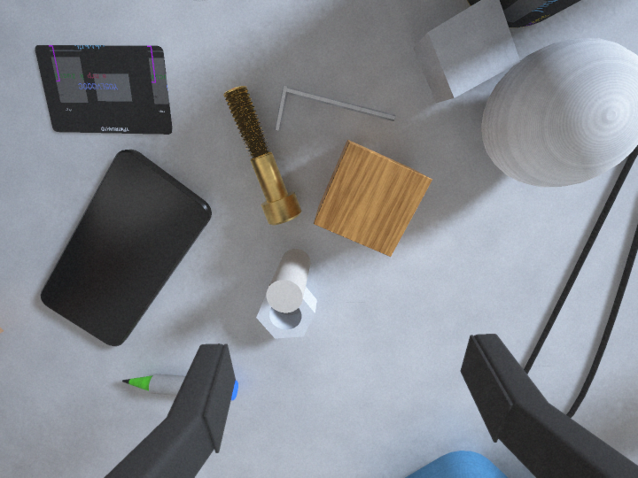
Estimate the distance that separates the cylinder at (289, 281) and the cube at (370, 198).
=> 68 millimeters
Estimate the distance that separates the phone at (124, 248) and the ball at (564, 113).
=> 282 millimeters
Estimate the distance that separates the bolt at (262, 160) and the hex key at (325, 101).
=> 56 millimeters
